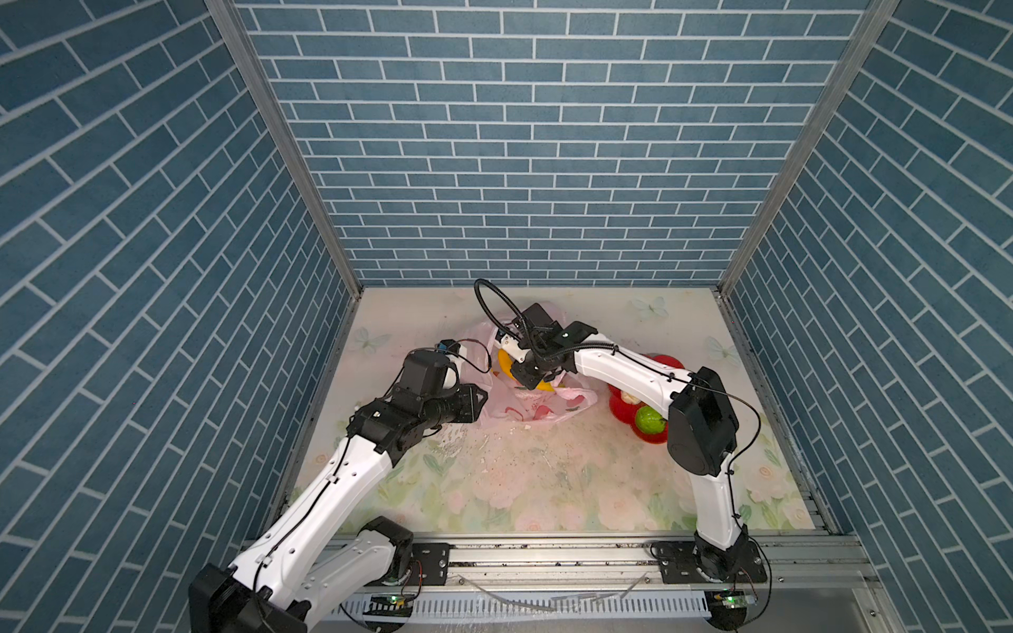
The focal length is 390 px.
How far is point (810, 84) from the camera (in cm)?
82.3
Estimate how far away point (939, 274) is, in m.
0.625
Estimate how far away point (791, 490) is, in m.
0.853
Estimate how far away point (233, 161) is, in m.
0.753
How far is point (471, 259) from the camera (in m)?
1.186
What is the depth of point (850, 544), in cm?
79.1
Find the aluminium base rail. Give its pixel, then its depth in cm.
(794, 564), 77.2 cm
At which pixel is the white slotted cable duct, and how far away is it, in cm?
(427, 606), 71.4 cm
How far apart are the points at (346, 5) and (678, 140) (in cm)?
73.3
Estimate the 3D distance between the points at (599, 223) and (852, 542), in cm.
90.8
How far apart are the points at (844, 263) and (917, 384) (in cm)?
27.4
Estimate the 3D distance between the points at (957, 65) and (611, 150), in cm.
57.0
